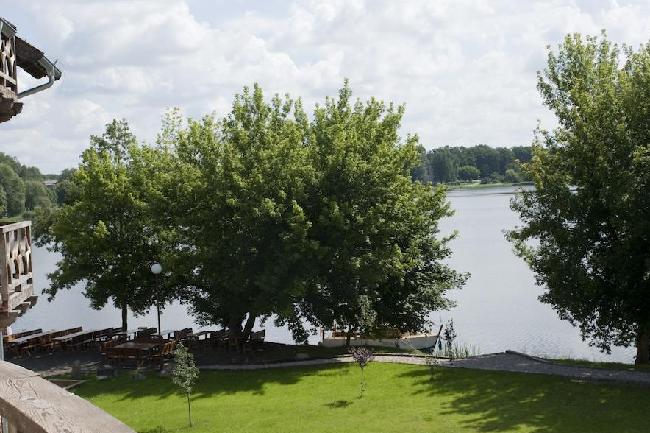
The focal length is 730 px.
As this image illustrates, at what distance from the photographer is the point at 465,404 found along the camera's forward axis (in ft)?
71.6

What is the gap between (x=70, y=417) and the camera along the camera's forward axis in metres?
2.01

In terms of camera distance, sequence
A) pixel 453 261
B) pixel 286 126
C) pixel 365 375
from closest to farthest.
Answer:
pixel 365 375 < pixel 286 126 < pixel 453 261

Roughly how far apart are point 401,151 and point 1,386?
100ft

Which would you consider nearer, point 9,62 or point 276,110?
point 9,62

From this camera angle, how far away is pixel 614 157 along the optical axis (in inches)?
1001

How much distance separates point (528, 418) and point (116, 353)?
647 inches

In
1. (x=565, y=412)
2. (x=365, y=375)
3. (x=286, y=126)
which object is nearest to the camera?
(x=565, y=412)

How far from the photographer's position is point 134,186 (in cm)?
3518

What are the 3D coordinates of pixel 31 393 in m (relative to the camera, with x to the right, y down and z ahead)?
(-0.89, 0.54, 2.21)

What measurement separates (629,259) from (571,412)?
20.6 ft

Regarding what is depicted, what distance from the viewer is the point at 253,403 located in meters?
22.9

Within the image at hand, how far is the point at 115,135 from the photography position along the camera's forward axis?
136 feet

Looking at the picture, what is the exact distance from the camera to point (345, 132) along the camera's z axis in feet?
101

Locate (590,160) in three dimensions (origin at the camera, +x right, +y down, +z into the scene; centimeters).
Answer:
(928, -194, 2591)

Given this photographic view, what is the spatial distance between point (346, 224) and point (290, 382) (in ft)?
20.8

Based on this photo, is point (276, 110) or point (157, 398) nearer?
point (157, 398)

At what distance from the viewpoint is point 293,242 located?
2747 cm

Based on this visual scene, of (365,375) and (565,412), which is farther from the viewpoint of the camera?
(365,375)

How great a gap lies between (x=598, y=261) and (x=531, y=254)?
4434 mm

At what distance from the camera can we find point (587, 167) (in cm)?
2590

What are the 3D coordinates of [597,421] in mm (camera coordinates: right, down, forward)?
(7334, 5515, 19837)

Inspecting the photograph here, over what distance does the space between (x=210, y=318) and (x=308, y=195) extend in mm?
7381
